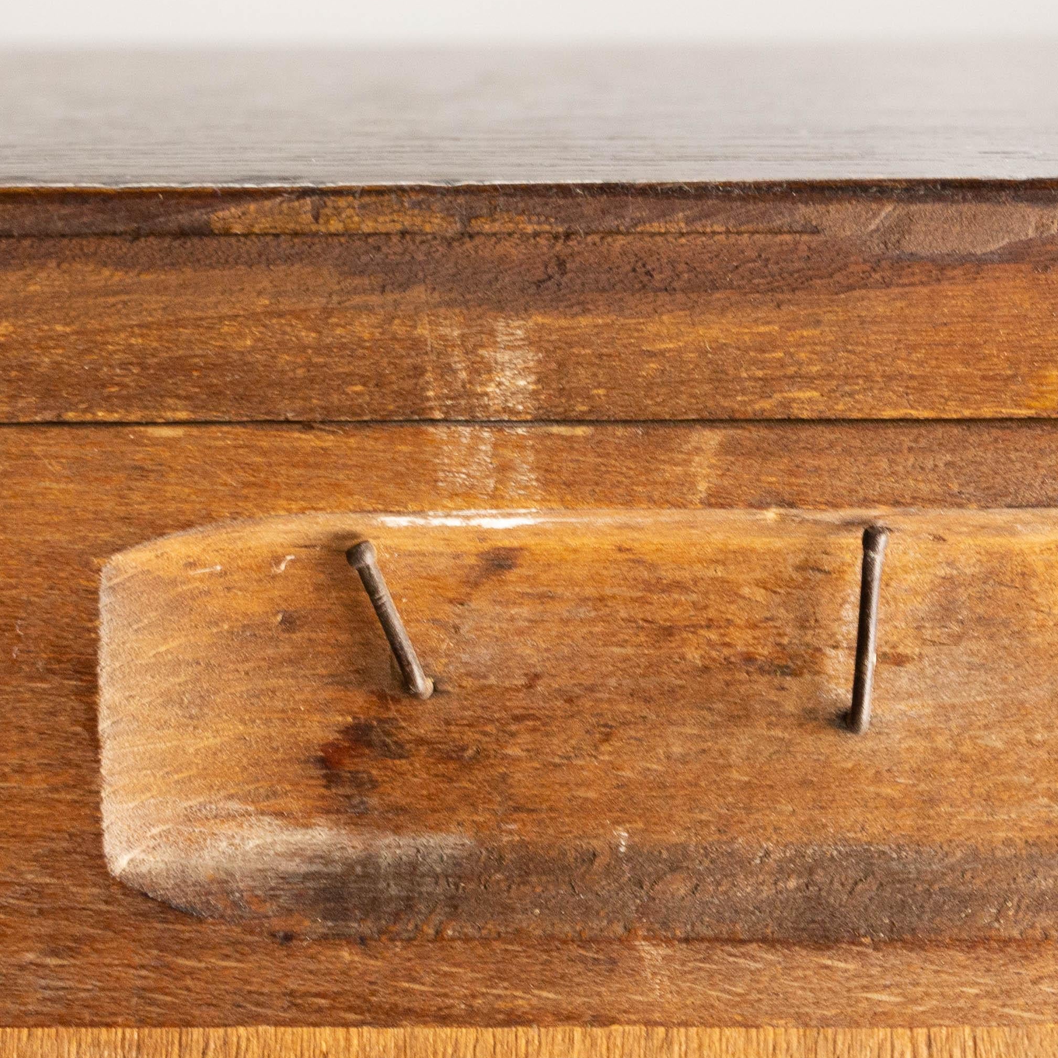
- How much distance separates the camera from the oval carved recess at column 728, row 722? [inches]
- 6.7 in.
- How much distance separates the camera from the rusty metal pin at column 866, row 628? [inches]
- 6.2 in.
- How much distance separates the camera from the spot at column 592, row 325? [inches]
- 6.3 in.
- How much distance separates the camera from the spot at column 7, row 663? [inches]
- 6.5 in.
